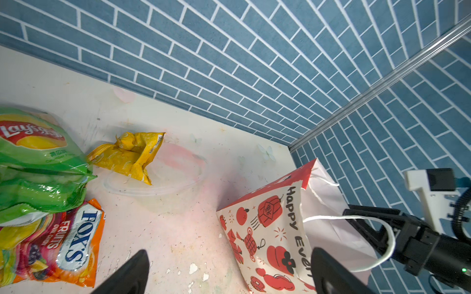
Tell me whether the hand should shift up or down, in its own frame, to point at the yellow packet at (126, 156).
Down.
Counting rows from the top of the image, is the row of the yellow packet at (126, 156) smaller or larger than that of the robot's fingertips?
Smaller.
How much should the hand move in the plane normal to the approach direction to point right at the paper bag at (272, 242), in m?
Right: 0.079 metres and down: 0.164 metres.
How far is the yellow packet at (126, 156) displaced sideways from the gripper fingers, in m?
Left: 0.209 metres.
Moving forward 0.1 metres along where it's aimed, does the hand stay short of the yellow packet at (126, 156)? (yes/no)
Yes.
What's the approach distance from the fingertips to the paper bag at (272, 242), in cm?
~13.8 centimetres.
